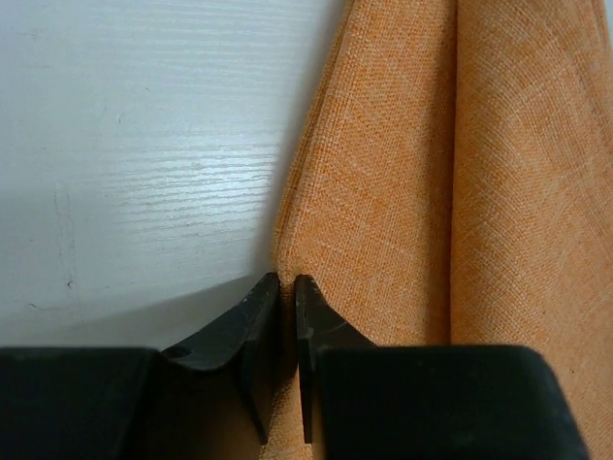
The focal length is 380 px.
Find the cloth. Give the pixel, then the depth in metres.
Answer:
(432, 190), 0.164 metres

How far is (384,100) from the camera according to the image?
152 mm

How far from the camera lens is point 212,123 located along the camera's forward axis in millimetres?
127

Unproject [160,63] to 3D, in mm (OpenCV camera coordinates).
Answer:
(-45, -51, 117)

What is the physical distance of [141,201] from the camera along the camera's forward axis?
11.8cm

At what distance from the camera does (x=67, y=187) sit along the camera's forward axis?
10.7cm

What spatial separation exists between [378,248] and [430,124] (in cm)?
5.9

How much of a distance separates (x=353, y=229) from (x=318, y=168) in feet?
0.09

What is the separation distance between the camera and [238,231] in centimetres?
13.5

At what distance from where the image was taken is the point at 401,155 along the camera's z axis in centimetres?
15.7

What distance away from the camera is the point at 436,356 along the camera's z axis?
0.03 meters

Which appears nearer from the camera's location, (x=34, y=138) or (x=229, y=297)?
(x=34, y=138)

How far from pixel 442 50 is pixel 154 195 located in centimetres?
13.5

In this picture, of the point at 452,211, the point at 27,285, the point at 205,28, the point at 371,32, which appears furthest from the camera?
the point at 452,211

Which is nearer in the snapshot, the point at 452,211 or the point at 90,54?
the point at 90,54

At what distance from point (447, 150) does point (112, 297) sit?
5.70 inches

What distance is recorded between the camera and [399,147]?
15.6cm

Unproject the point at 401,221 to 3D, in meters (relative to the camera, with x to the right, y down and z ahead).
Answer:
(0.039, -0.003, 0.157)
